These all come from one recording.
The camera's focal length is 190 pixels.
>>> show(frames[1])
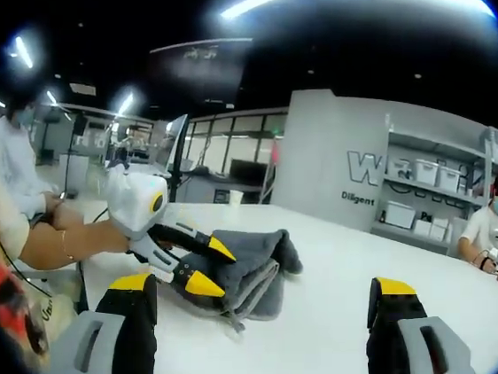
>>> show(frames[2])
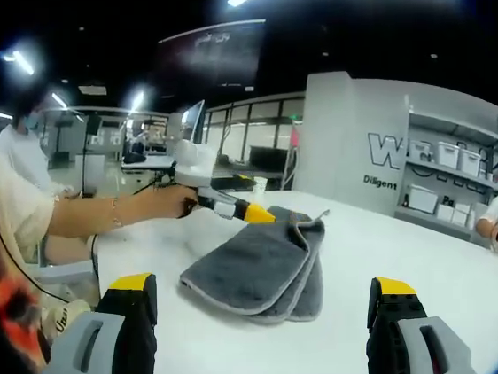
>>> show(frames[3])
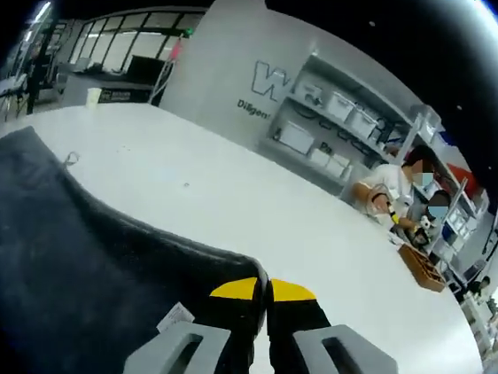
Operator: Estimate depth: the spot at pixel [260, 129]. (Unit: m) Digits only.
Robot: 2.5
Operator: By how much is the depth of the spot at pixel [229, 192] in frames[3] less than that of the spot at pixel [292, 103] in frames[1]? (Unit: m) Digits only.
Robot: 2.5
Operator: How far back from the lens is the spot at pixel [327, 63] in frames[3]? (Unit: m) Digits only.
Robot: 1.5
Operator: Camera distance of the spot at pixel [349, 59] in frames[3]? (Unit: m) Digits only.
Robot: 1.9
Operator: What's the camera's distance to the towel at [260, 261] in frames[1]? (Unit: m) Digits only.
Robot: 0.3
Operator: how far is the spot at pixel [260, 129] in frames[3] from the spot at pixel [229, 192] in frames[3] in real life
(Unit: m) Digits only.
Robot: 2.2
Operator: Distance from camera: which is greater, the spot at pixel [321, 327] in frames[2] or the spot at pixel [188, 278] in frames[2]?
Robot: spot at pixel [188, 278] in frames[2]
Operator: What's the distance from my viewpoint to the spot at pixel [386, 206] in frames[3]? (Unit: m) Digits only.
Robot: 0.8
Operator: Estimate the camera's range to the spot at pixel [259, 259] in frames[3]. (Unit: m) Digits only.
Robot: 0.3
